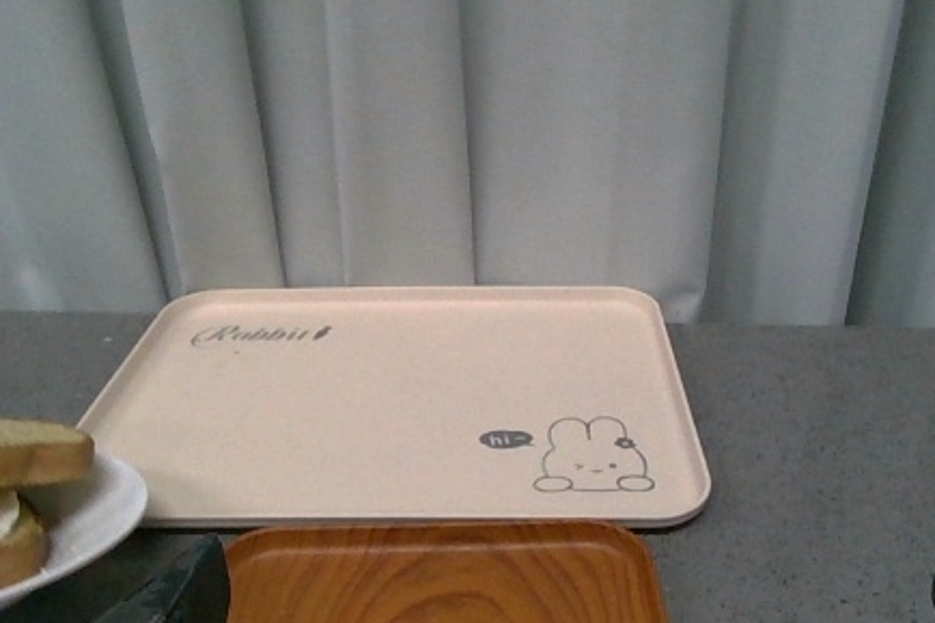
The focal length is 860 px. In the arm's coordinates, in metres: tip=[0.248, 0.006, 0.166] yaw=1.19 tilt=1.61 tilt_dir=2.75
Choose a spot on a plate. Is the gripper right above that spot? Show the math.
Plate: pixel (74, 535)
Going straight down, the gripper lands: below the image
Error right in the image ≈ -0.218 m
Error up in the image ≈ 0.249 m
Image right, in the arm's axes = (cos(yaw), sin(yaw)) = (cos(1.19), sin(1.19)) = (0.372, 0.928)
Image up, in the arm's axes = (-sin(yaw), cos(yaw)) = (-0.928, 0.372)
Move = error right · image right + error up · image up = -0.218 · (0.372, 0.928) + 0.249 · (-0.928, 0.372) = (-0.312, -0.110) m
New position = tip + move = (0.248, 0.006) + (-0.312, -0.110) = (-0.064, -0.104) m
Distance to move = √((-0.312)² + (-0.110)²) = 0.331 m
Lined up (within 0.02 m)? 0.331 ≥ 0.02, so no
